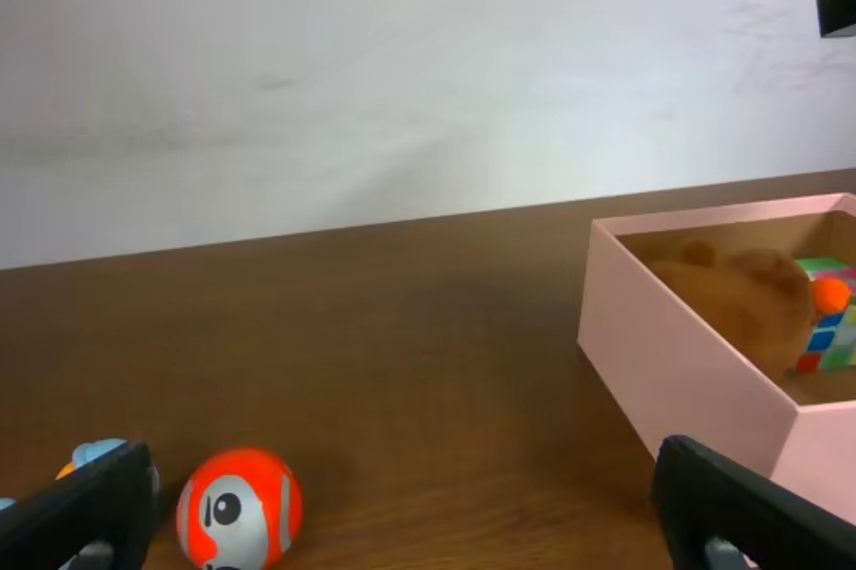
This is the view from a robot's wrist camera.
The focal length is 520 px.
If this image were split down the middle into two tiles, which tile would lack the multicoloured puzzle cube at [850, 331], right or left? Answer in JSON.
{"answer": "left"}
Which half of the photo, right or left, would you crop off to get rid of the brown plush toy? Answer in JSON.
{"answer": "right"}
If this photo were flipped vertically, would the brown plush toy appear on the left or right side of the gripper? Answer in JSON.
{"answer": "right"}
